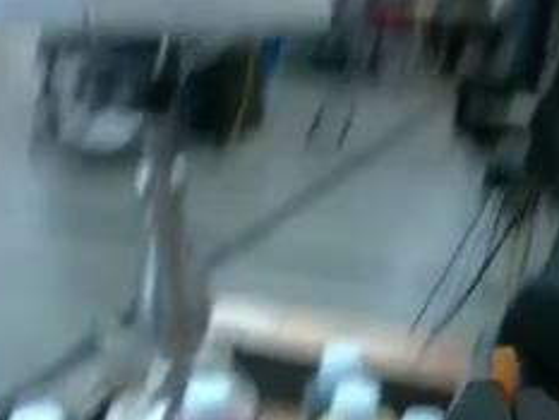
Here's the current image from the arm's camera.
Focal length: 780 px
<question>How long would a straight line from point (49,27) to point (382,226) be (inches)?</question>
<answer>About 125.9 inches.</answer>
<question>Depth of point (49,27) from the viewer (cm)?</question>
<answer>About 45.8 centimeters.</answer>
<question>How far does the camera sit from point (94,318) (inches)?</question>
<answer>About 109.0 inches.</answer>
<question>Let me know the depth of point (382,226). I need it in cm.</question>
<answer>About 359.3 centimeters.</answer>
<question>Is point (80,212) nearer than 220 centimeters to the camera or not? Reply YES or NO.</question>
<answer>NO.</answer>
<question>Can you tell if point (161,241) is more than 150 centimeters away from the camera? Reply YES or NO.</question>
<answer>NO.</answer>
